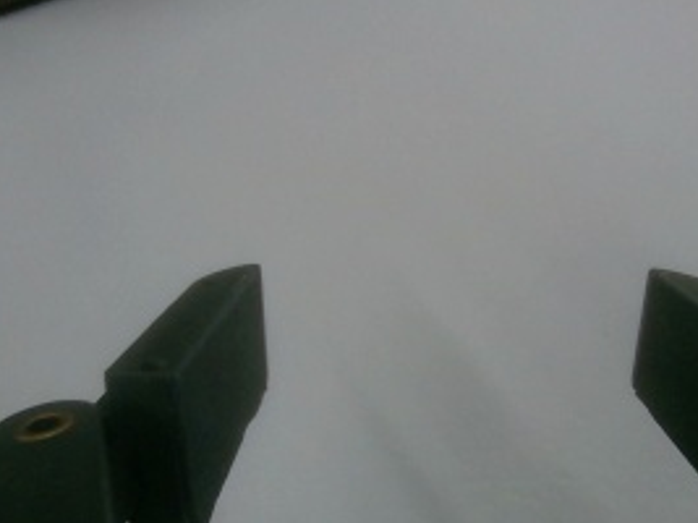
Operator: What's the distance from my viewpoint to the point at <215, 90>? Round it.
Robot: Approx. 30 centimeters.
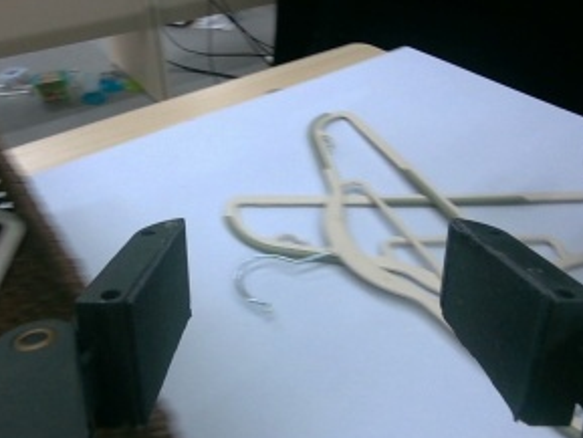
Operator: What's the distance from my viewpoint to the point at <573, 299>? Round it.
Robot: Approx. 7 centimeters.
